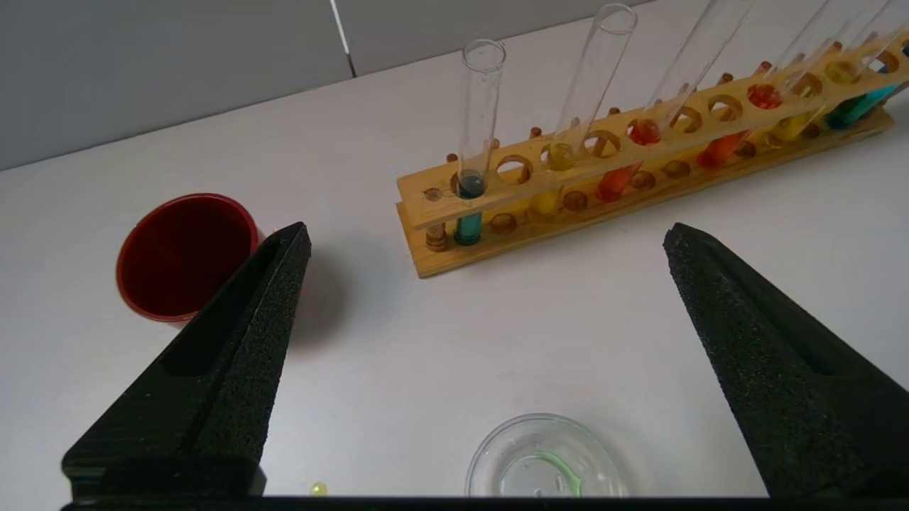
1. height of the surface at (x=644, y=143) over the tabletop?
It's 0.084 m up.
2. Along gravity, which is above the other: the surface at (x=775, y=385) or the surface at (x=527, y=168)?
It's the surface at (x=775, y=385).
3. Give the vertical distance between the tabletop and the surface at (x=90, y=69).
Its height is 0.076 m.
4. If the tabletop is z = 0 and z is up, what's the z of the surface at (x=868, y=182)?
It's 0.000 m up.
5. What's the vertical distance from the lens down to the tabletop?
It's 0.328 m up.
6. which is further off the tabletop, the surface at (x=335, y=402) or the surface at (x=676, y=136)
The surface at (x=676, y=136) is higher.
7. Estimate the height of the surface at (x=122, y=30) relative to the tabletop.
Its height is 0.101 m.
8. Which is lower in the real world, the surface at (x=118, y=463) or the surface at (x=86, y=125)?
It's the surface at (x=86, y=125).
